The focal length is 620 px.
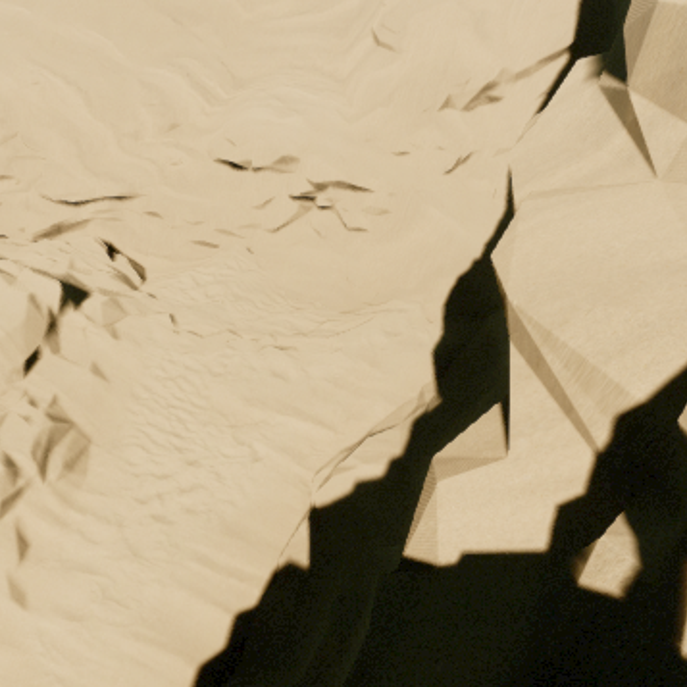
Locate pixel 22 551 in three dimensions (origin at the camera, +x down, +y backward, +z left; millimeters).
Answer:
(3367, -10030, 5266)

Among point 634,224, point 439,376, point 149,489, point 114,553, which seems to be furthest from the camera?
point 439,376

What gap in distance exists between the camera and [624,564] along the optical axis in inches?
103

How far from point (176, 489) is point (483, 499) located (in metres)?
9.10

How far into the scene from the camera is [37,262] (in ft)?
46.9

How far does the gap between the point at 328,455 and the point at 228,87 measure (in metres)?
10.3

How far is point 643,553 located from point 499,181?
14.3 meters

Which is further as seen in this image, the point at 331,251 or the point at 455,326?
the point at 331,251

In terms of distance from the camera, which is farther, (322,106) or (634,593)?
(322,106)

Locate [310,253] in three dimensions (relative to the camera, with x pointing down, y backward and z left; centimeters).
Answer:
(-250, -1663, 92)

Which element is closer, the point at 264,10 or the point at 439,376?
the point at 439,376

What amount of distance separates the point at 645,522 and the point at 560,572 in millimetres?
568

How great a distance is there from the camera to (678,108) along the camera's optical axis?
4301 millimetres

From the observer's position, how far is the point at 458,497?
12.6 ft

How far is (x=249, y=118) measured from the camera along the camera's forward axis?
15.3 meters

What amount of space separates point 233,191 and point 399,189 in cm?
450

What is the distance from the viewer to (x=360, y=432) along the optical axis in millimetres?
13565

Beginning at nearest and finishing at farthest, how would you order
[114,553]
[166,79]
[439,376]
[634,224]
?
[634,224]
[114,553]
[439,376]
[166,79]

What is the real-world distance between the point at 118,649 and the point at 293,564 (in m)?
3.10

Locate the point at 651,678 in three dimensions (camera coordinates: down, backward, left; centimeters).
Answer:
(113, -220, -104)

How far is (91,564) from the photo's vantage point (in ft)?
33.9

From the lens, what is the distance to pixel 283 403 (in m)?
13.4

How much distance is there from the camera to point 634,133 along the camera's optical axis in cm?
469
